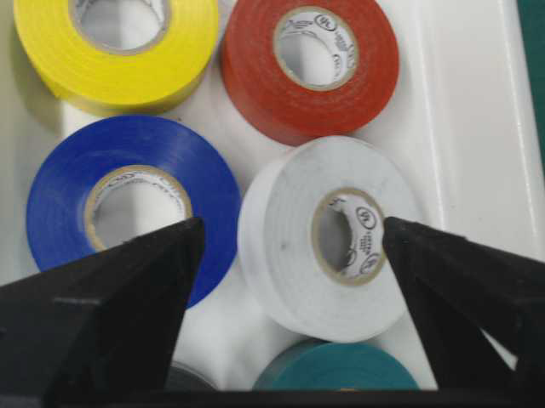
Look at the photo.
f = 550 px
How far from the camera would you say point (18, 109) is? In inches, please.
about 8.2 inches
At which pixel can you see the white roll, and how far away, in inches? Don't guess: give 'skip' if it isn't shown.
(328, 239), 9.1 inches
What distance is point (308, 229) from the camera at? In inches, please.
about 7.9 inches
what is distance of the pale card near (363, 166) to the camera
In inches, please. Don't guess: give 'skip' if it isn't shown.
skip
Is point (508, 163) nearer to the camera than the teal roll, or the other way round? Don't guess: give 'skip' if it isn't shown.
the teal roll
